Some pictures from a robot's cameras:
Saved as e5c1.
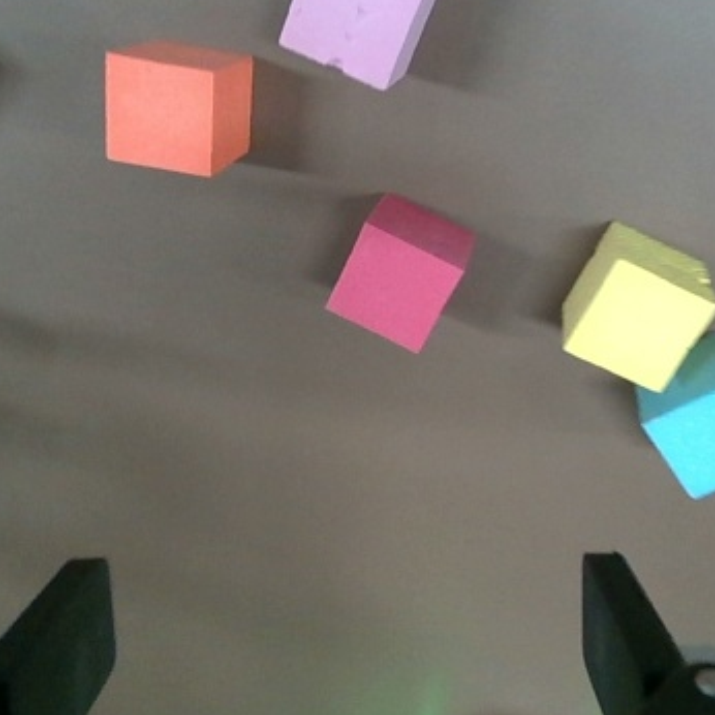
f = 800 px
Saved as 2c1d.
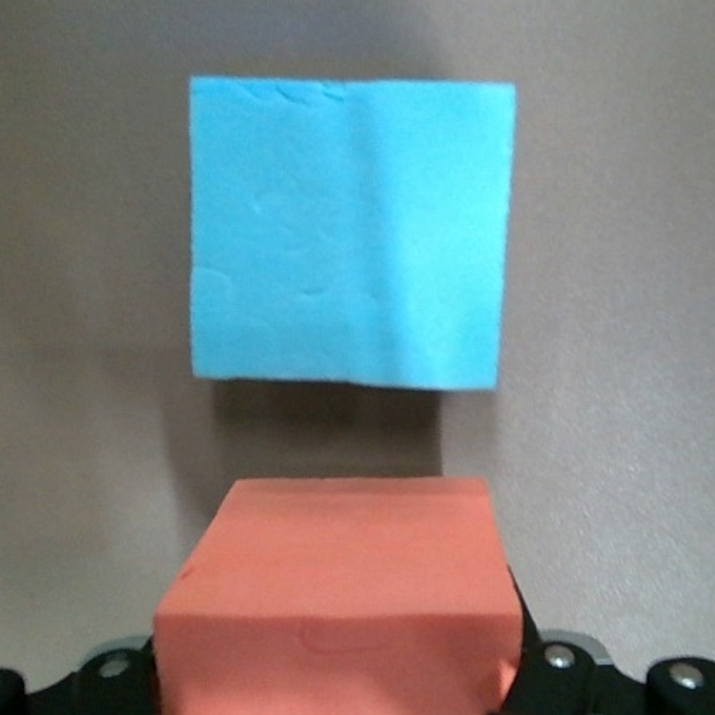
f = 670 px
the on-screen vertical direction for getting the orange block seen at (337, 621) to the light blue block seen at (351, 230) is up
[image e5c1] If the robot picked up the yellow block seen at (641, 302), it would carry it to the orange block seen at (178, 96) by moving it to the left in the frame.
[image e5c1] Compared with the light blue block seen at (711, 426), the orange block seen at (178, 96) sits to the left in the photo.
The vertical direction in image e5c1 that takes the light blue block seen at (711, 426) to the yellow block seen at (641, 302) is up.
